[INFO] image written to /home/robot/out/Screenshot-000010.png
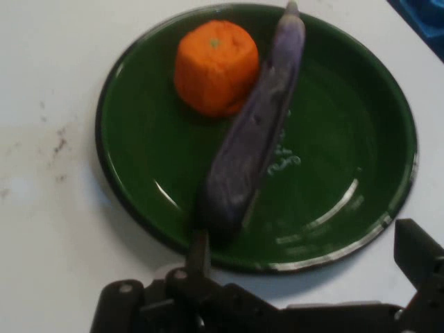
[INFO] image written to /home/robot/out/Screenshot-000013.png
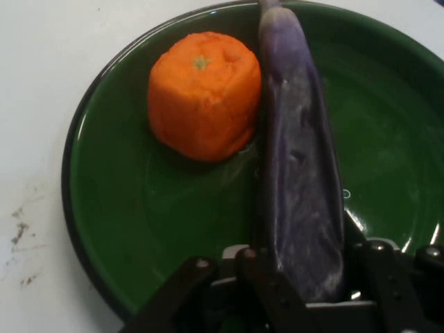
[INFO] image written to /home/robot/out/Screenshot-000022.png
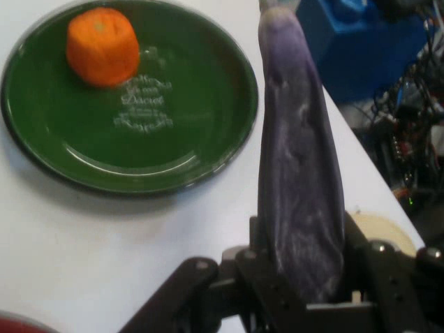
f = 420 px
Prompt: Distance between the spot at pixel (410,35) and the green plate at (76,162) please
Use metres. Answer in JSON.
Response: {"value_m": 0.83}

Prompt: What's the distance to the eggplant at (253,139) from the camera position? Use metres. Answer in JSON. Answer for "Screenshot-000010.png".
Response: {"value_m": 0.27}

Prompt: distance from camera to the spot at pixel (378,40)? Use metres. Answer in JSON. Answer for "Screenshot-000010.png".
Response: {"value_m": 0.38}

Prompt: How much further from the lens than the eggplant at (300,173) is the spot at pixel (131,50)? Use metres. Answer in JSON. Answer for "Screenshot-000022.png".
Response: {"value_m": 0.22}

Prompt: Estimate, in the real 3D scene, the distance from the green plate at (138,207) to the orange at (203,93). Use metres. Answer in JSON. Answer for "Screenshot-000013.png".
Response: {"value_m": 0.07}

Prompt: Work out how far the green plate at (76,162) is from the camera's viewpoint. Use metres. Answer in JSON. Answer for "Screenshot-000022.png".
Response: {"value_m": 0.36}

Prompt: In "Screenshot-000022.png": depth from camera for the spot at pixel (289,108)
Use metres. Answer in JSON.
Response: {"value_m": 0.17}

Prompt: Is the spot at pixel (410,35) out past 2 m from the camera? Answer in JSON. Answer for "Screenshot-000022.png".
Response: {"value": false}

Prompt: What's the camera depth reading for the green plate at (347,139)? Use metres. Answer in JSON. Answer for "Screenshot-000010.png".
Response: {"value_m": 0.32}

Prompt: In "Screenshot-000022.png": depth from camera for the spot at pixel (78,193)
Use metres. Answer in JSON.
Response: {"value_m": 0.36}

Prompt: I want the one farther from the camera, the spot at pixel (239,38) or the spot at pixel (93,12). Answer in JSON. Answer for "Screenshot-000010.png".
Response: {"value": "spot at pixel (93,12)"}

